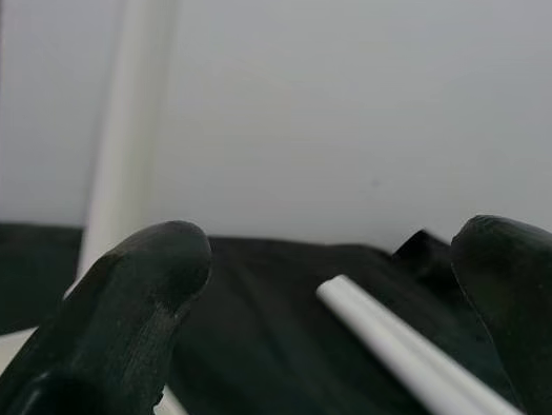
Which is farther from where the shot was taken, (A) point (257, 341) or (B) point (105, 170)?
(A) point (257, 341)

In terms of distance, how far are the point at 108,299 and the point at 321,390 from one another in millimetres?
385

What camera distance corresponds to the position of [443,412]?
38.5 cm

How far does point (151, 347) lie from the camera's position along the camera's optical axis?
7.1 cm

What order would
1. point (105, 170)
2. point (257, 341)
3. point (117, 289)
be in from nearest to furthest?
1. point (117, 289)
2. point (105, 170)
3. point (257, 341)

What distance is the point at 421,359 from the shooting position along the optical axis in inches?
16.96

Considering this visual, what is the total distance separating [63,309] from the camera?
0.212 ft

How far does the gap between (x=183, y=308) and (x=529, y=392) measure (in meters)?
0.066

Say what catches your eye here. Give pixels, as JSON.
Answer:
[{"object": "leg", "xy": [128, 123]}]

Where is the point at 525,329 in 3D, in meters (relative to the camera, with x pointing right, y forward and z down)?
(0.044, 0.073, 0.022)

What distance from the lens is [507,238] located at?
80 millimetres

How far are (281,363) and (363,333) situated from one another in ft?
0.363

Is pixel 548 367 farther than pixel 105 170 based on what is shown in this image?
No

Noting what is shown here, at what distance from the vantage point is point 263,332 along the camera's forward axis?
47.1cm

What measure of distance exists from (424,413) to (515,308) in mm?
386

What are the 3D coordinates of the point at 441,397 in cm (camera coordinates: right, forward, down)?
(15.6, 39.3, 18.0)

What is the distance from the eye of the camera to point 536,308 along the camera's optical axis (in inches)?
2.75

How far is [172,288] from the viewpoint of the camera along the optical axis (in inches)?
3.09
